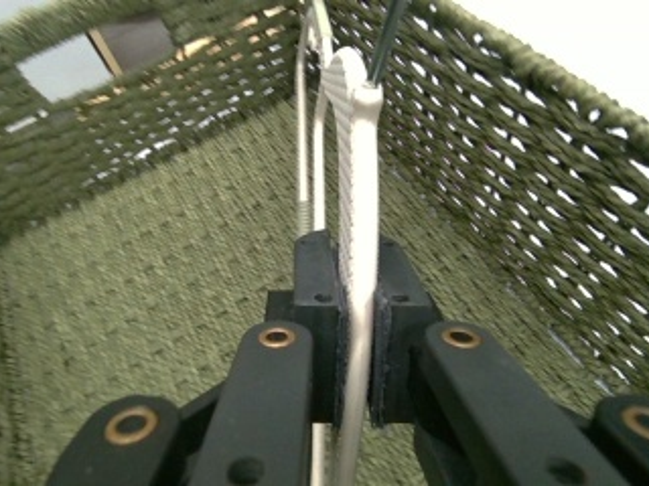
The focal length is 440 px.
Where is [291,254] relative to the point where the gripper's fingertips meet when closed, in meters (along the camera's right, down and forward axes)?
(-0.023, 0.000, 0.138)

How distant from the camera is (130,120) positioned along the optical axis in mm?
275

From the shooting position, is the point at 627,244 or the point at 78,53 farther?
the point at 78,53

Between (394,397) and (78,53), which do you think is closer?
(394,397)

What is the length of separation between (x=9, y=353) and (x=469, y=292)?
255 millimetres

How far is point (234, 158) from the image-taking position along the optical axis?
0.295 m

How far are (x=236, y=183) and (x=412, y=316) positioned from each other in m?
0.222

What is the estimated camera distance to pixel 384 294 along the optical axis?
0.083 m

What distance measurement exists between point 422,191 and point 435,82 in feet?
0.245

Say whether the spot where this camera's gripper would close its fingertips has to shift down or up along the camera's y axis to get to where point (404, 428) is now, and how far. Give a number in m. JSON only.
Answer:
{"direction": "down", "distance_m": 0.076}

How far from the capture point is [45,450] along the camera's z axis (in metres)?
0.207

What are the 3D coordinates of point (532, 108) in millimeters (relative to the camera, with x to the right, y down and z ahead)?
(72, -47, 156)

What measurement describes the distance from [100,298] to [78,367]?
0.041 metres

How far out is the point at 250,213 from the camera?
27.0 cm

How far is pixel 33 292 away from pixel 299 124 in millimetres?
195

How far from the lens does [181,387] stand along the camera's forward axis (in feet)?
0.713

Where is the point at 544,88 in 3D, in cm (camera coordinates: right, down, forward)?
(7.2, -5.1, 14.7)

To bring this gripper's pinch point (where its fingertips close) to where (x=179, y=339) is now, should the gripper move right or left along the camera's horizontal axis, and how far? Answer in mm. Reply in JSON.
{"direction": "left", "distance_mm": 81}

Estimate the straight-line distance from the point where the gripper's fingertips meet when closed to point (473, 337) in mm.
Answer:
47

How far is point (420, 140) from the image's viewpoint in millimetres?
235

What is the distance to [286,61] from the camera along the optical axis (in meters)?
0.310

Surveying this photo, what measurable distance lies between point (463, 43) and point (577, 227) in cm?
8.1

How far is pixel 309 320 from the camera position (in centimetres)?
7.9

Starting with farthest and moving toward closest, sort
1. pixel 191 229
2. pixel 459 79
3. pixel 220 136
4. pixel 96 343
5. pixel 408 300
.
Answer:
pixel 220 136 > pixel 191 229 > pixel 96 343 > pixel 459 79 > pixel 408 300

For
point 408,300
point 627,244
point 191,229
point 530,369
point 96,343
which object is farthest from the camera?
point 191,229

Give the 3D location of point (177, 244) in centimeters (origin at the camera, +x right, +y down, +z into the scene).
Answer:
(-9.0, 0.1, 26.3)

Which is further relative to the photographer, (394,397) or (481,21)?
(481,21)
